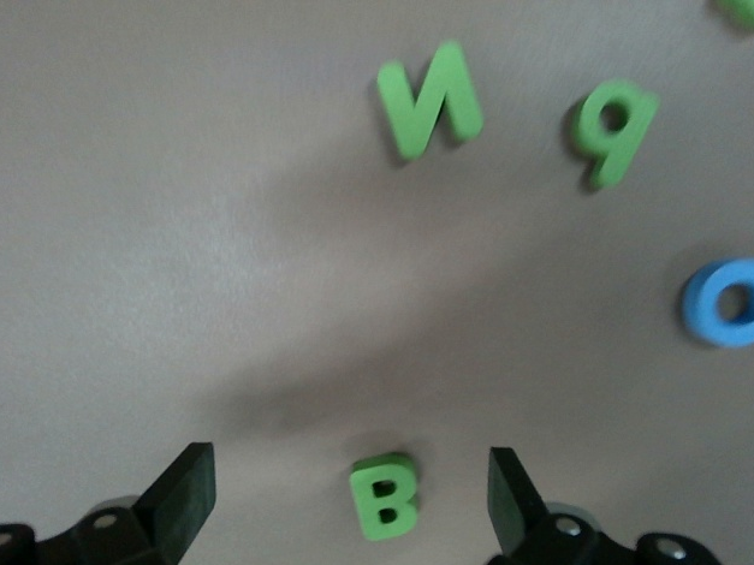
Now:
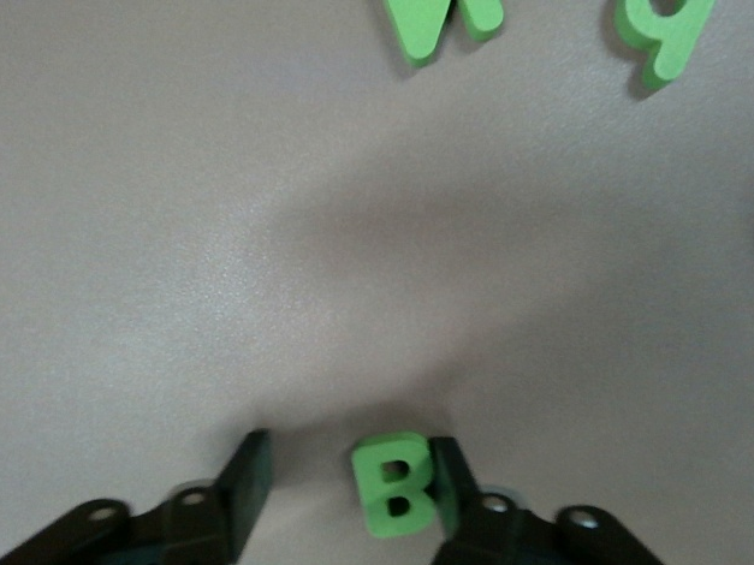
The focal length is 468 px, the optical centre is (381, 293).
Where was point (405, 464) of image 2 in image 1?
[393, 482]
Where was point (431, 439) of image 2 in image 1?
[412, 461]
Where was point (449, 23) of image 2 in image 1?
[436, 128]
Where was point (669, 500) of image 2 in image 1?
[598, 508]
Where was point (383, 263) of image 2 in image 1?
[377, 321]
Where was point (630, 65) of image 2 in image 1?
[582, 168]
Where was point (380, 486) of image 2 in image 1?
[373, 500]
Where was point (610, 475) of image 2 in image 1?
[553, 489]
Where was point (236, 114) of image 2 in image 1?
[256, 194]
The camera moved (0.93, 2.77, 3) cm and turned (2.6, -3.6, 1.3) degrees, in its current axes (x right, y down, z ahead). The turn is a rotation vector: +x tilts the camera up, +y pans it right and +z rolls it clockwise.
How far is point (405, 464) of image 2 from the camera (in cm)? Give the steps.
Same point in image 1: (393, 482)
Lens distortion: small
Corrected for the turn = (393, 482) rotated by (-2.6, 3.6, -1.3) degrees = (428, 507)
Disparity in y = 507 - 464 = 43 px
Pixels from centre = 507 - 293 = 214 px
Depth = (focal length * move down - pixels from centre * move ahead) / disparity = (468 * 2.77 - 214 * 3) / 43 = (1296.36 - 642) / 43 = 654.36 / 43 = 15.2 cm
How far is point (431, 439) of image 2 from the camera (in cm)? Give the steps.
Same point in image 1: (412, 461)
Lens distortion: small
Corrected for the turn = (412, 461) rotated by (-2.6, 3.6, -1.3) degrees = (447, 485)
Disparity in y = 485 - 439 = 46 px
Pixels from centre = 485 - 293 = 192 px
Depth = (focal length * move down - pixels from centre * move ahead) / disparity = (468 * 2.77 - 192 * 3) / 46 = (1296.36 - 576) / 46 = 720.36 / 46 = 15.7 cm
